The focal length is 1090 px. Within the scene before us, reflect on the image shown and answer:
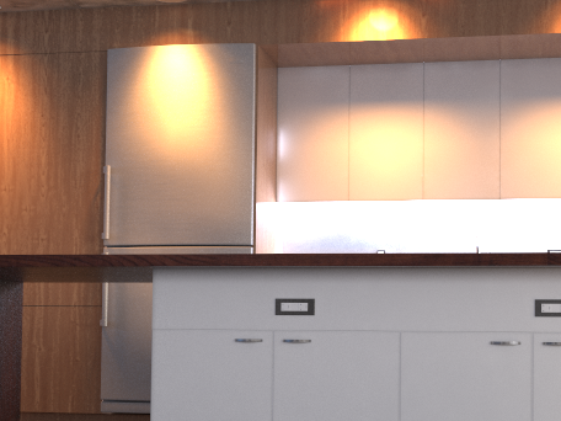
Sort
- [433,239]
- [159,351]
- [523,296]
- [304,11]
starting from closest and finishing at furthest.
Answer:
[523,296], [159,351], [304,11], [433,239]

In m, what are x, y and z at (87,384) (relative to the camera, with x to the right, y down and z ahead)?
(-1.20, 1.09, 6.76)

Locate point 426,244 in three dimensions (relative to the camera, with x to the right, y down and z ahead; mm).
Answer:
(968, 226, 7213)

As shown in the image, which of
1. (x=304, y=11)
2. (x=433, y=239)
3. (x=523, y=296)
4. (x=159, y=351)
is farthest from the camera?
(x=433, y=239)

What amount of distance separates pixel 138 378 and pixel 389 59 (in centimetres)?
257

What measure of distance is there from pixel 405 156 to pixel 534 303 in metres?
2.96

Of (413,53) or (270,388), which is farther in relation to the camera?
(413,53)

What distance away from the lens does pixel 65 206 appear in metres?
6.94

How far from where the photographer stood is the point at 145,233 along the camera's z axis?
674 cm

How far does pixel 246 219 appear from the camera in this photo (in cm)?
664

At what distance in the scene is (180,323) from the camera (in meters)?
4.50

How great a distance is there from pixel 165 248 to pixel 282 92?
4.51 feet

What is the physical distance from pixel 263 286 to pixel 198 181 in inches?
92.7

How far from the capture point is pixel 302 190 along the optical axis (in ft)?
23.6

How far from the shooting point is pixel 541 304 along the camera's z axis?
4199 millimetres

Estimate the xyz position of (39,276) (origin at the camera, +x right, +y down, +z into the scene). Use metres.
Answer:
(-1.14, 0.31, 5.20)

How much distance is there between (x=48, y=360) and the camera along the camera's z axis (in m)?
6.84

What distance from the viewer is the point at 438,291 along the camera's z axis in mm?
4291

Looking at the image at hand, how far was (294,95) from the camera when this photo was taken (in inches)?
287

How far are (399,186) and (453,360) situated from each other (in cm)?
291

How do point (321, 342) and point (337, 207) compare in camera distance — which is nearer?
point (321, 342)

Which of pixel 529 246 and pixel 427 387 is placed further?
pixel 529 246

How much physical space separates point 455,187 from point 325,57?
1.18 metres
